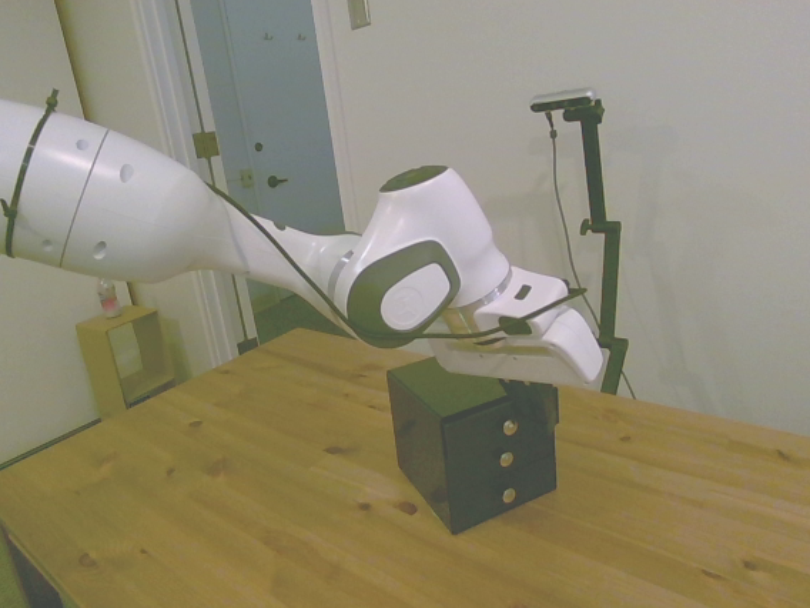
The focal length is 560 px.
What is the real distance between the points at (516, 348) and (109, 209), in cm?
39.7
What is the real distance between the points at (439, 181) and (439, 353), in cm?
23.9
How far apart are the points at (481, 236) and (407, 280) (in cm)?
9.2
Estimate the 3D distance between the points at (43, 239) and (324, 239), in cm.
27.4
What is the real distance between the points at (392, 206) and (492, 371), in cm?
23.6
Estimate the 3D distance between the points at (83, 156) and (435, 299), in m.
0.294
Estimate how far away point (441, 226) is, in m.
0.509
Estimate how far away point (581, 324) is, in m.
0.533
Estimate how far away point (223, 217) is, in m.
0.504
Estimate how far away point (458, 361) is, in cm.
65.4
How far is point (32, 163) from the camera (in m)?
0.358
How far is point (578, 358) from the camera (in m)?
0.523
